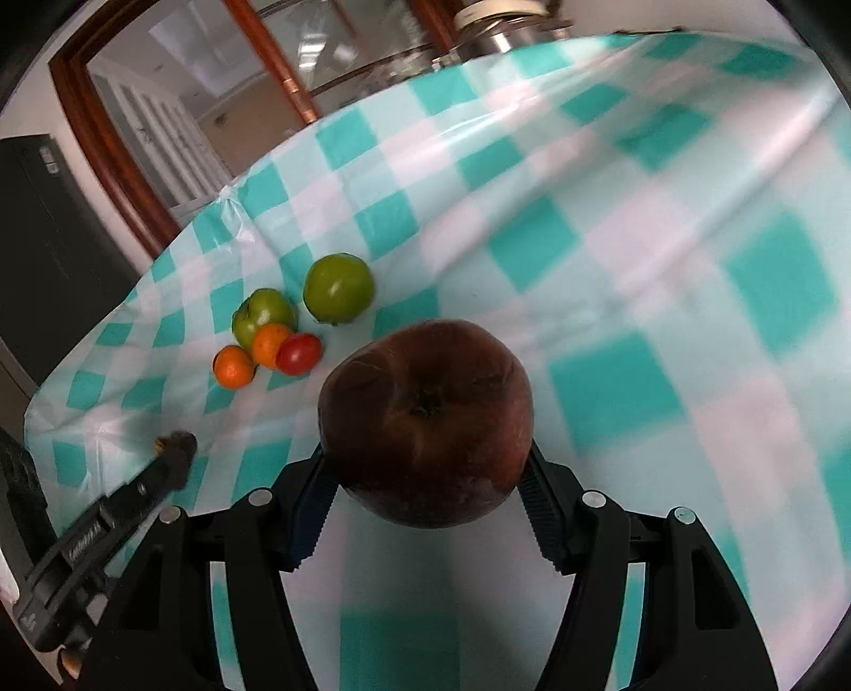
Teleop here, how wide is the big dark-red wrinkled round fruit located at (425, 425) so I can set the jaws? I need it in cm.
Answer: roughly 6.3 centimetres
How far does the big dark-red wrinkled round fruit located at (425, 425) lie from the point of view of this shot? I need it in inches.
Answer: It's roughly 3.3 inches from the lens.
